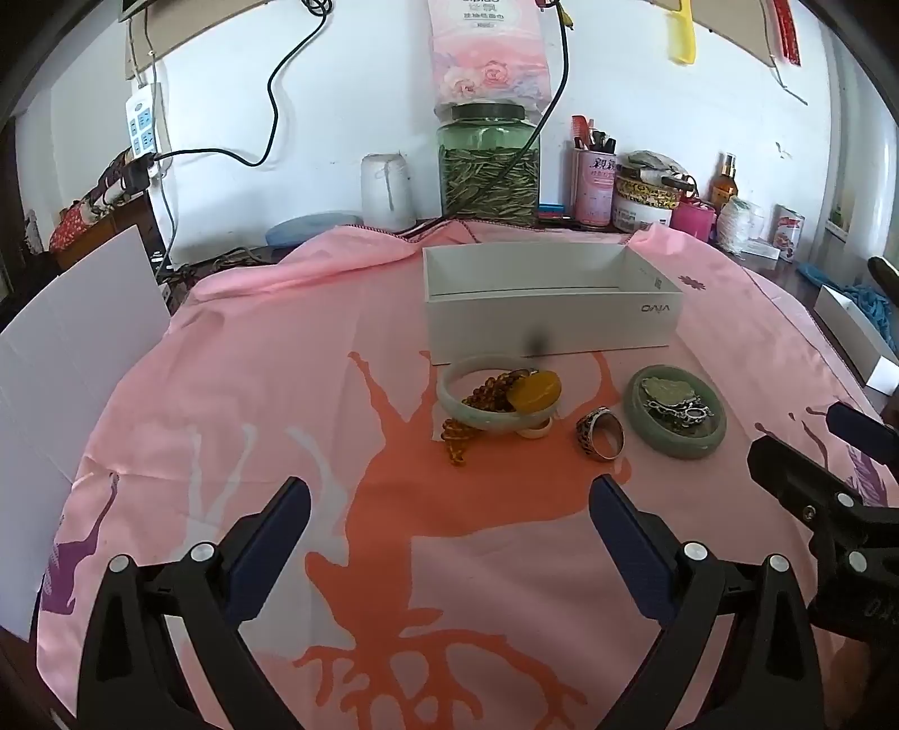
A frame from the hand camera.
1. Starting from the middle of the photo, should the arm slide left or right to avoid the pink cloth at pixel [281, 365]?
right
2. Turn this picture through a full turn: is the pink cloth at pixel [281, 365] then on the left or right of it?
left
